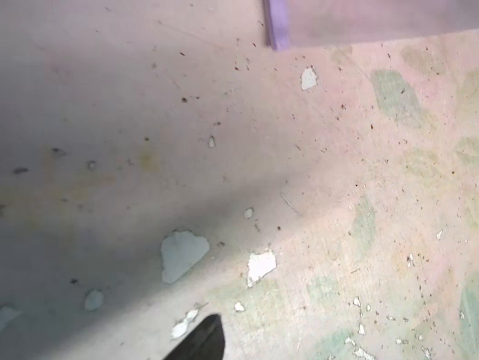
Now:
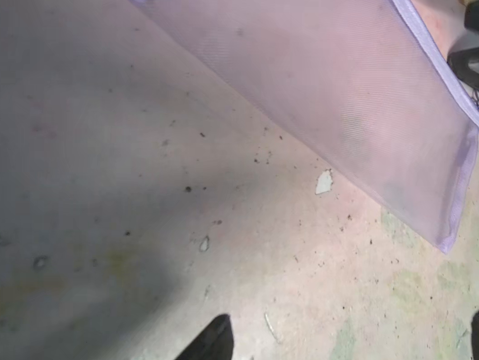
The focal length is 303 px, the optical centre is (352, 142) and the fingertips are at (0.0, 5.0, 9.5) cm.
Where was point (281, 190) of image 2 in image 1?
[268, 91]
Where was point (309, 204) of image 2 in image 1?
[299, 99]
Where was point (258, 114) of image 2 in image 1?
[226, 28]
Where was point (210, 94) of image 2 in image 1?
[179, 18]
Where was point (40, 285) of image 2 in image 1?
[97, 180]
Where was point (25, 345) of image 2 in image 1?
[100, 220]
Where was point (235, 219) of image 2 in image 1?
[232, 119]
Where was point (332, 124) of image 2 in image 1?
[302, 24]
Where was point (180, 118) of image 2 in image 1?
[159, 43]
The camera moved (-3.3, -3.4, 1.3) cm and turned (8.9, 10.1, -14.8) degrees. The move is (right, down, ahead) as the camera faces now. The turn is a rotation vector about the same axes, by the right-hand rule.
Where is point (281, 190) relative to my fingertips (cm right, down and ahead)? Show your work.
Match in image 1: (268, 91)
Lens distortion: small, but non-square pixels can throw off triangulation
Depth by eye: about 13.3 cm
Right of the camera = (x - centre x) * depth / focal length = (281 - 352) * 13.3 / 303 = -3.1 cm
Down from the camera = (y - centre y) * depth / focal length = (190 - 142) * 13.3 / 303 = 2.1 cm
Offset = (right, down, depth) - fingertips = (-3.1, 2.1, 13.3) - (0.0, 5.0, 9.5) = (-3.1, -2.9, 3.8) cm
Between the fingers? no
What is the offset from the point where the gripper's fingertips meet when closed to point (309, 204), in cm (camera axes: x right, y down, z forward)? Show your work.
Match in image 1: (299, 99)
Lens distortion: small, but non-square pixels can throw off triangulation
Depth by eye: about 14.3 cm
Right of the camera: about -2.0 cm
Down from the camera: about 2.7 cm
Offset = (right, down, depth) - fingertips = (-2.0, 2.7, 14.3) - (0.0, 5.0, 9.5) = (-2.0, -2.3, 4.8) cm
Between the fingers? no
